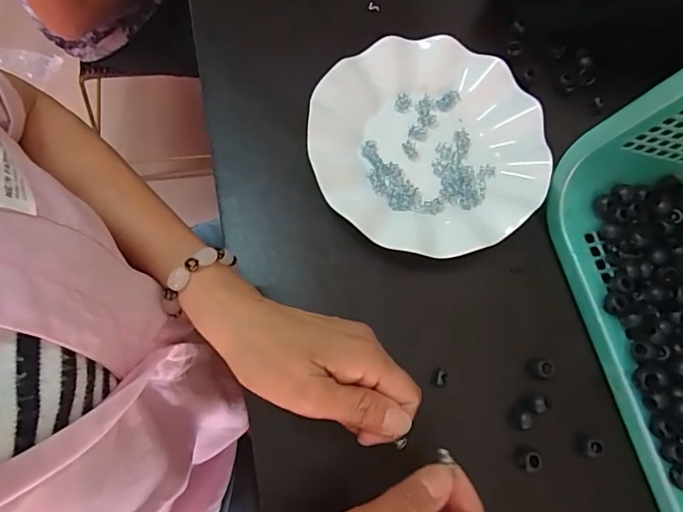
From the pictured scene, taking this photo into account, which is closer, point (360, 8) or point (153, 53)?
point (360, 8)

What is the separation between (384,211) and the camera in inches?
14.17

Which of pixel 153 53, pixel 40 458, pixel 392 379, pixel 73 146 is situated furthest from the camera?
pixel 153 53

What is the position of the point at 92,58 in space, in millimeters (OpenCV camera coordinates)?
(-415, -329, 782)

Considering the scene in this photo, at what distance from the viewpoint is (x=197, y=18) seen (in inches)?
16.18

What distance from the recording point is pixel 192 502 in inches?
15.03

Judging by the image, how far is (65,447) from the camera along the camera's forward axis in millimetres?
181

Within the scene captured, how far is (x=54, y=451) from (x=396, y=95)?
335mm

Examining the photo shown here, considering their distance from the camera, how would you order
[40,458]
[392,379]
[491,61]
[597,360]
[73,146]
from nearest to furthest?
[40,458] < [392,379] < [73,146] < [597,360] < [491,61]

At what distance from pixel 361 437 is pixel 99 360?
5.67 inches

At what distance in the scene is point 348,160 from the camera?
37.0 centimetres

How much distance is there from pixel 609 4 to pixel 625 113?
13.8 centimetres

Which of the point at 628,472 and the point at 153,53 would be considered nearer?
the point at 628,472

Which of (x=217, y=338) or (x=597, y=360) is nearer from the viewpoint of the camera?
(x=217, y=338)

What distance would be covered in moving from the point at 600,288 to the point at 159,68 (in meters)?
0.780

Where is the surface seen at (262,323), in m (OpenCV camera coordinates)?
(-0.044, 0.038, 0.263)

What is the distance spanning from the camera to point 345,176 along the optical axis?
365 mm

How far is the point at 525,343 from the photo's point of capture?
354mm

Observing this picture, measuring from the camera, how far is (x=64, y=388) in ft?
0.618

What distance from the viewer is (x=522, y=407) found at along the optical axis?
0.331m

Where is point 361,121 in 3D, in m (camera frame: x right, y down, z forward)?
(0.016, -0.109, 0.381)

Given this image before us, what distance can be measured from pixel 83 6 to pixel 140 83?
40.2cm

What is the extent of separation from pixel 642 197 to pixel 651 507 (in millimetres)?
224
